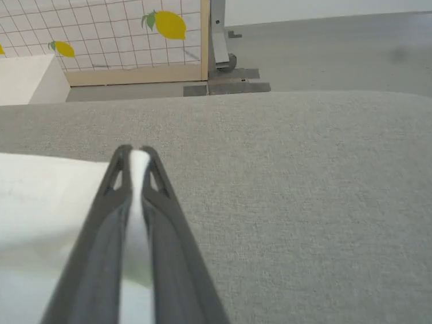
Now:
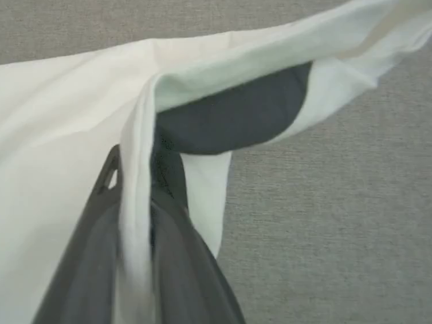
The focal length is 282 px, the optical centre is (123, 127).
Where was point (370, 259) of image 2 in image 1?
out of view
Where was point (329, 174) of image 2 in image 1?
out of view
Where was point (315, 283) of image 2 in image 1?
out of view
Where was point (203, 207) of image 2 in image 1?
out of view
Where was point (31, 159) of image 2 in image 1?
out of view
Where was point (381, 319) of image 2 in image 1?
out of view
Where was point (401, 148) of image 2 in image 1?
out of view
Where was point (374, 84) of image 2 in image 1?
out of view
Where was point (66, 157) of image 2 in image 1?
out of view
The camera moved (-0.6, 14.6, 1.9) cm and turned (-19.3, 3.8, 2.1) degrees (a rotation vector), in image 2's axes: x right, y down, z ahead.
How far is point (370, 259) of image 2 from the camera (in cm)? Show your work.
Same point in image 1: out of view, so can't triangulate
Depth ~ 14.2 cm
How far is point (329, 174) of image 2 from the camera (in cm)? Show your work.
Same point in image 1: out of view, so can't triangulate
Depth ~ 15.8 cm
